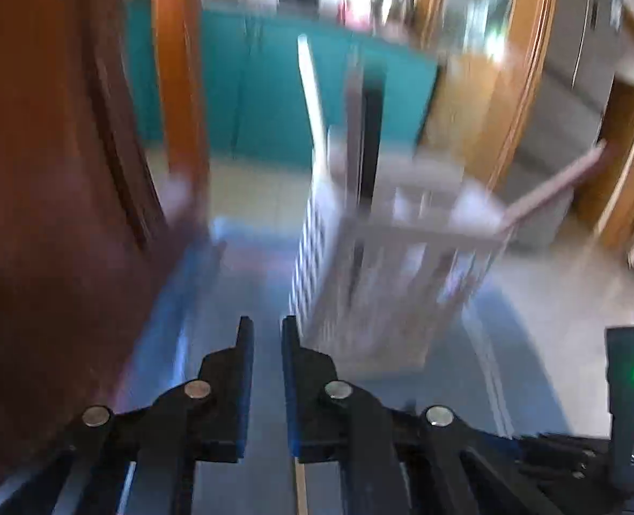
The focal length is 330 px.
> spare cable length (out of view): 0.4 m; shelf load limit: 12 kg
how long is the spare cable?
0.4 m
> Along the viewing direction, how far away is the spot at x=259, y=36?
113.8 centimetres
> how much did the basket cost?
i can't tell the basket's price from a photo.
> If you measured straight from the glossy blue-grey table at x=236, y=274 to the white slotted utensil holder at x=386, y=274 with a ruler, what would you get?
17.4 centimetres
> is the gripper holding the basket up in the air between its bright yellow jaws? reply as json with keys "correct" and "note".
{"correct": false, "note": "the gripper's jaws are black, and they aren't holding the basket"}
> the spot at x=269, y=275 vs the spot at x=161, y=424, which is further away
the spot at x=269, y=275
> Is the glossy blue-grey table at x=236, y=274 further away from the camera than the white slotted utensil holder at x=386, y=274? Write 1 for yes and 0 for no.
1
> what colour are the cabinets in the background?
teal
